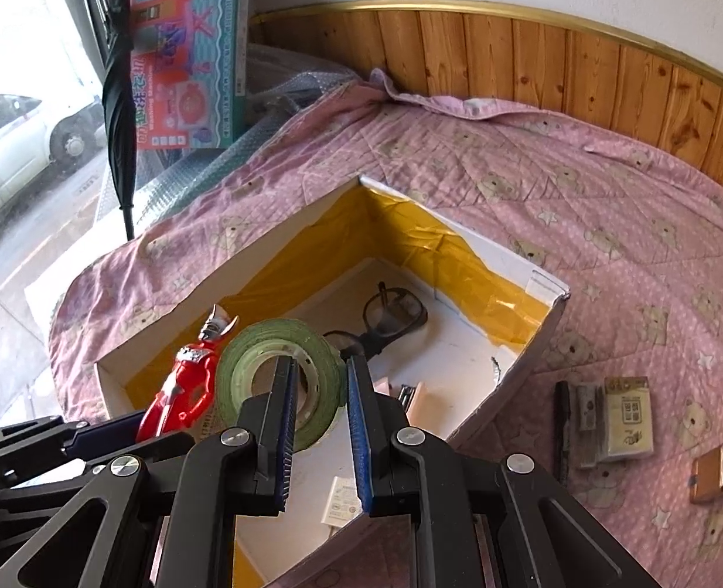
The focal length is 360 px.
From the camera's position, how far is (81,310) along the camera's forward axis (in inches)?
17.10

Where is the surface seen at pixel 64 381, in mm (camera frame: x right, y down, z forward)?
(-410, 133, 368)

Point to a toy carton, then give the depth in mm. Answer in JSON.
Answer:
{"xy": [186, 50], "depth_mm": 557}

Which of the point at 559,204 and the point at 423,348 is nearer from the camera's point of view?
the point at 423,348

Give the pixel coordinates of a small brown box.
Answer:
(719, 471)

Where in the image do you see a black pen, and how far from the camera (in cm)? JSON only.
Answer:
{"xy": [562, 425], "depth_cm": 26.7}

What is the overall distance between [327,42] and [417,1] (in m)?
0.264

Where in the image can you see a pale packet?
(627, 412)

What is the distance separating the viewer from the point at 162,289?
447 mm

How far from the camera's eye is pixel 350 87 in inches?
23.46

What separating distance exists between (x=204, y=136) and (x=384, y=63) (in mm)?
412

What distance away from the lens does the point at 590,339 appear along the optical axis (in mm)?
319

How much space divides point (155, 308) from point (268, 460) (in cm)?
44.2

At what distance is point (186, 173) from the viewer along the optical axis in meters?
0.657

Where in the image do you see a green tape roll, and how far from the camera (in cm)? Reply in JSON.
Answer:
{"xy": [251, 360], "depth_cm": 12.1}

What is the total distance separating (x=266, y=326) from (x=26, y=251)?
12.703 ft

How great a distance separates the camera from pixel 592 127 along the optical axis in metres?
0.458

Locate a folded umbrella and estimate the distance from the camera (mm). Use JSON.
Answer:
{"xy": [120, 90], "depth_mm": 510}

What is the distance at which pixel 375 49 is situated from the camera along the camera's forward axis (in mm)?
624

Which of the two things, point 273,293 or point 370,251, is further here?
point 370,251

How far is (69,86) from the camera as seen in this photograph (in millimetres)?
2612

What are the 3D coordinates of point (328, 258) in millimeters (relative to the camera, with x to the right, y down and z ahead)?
(-34, -37, 374)

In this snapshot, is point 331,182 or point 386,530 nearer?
point 386,530
